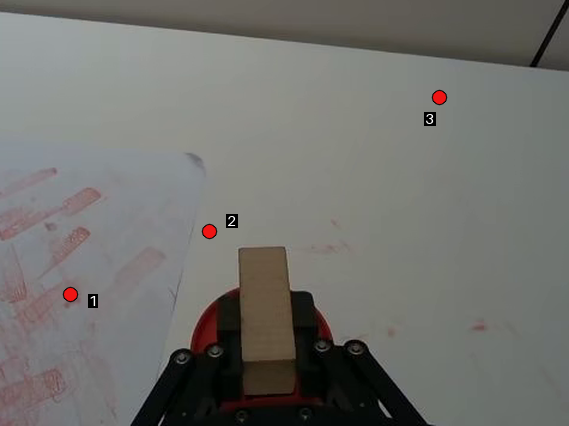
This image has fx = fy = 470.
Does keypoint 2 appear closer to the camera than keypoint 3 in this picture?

Yes

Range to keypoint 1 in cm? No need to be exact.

23 cm

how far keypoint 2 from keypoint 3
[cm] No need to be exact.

18 cm

